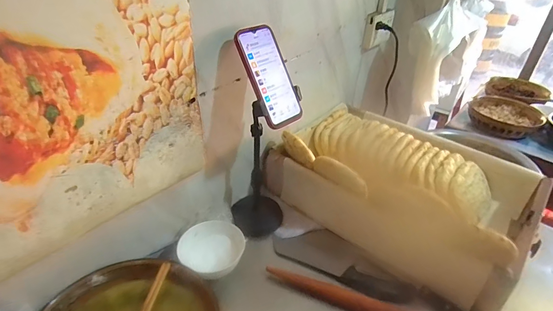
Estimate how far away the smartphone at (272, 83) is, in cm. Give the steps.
Opposite edges: (251, 26), (289, 123)
True span across the view ≈ 17.3 cm
Span in pixels = √((289 - 251)² + (123 - 26)²) = 104 px
Focal length ≈ 350 px
Depth = focal length × true span / span in pixels = 350 × 17.3 / 104 = 58.2 cm
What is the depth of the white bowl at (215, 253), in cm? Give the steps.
Opposite edges: (176, 248), (245, 248)
True span across the view ≈ 12.6 cm
Span in pixels = 245 - 176 = 69 px
Depth = focal length × true span / span in pixels = 350 × 12.6 / 69 = 63.9 cm
